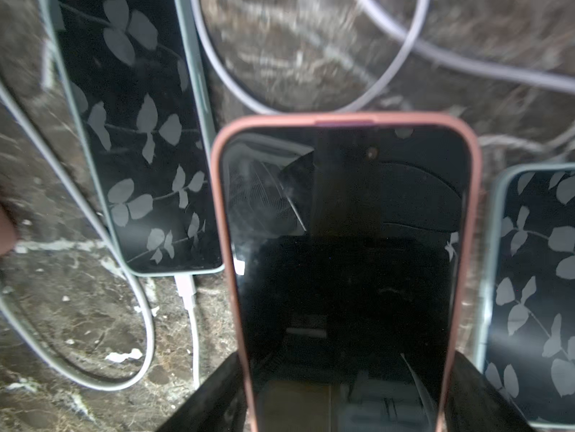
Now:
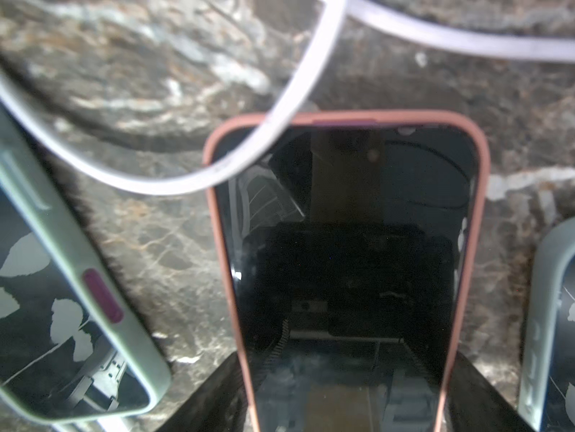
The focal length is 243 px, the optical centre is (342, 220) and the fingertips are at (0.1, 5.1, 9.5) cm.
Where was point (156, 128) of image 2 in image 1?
[282, 78]
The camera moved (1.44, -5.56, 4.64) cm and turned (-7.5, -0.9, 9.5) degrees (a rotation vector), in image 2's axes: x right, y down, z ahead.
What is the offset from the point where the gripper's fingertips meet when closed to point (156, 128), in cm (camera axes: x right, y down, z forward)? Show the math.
Same point in image 1: (282, 78)
Lens distortion: small
Without the rotation = (282, 78) rotated by (7.5, 0.9, -9.5) degrees = (254, 46)
Disparity in x = 254 - 156 = 98 px
Pixels from centre = 254 - 342 = -88 px
Depth = (focal length * move right - pixels from centre * move ahead) / disparity = (243 * 1.44 - (-88) * 4.64) / 98 = (349.92 - (-408.32)) / 98 = 758.24 / 98 = 7.7 cm
Right of the camera ~ -5.9 cm
Down from the camera ~ -2.7 cm
Offset = (right, down, depth) - fingertips = (-5.9, -2.7, 7.7) - (0.1, 5.1, 9.5) = (-6.0, -7.8, -1.8) cm
Would closing now pinch that exact spot? no
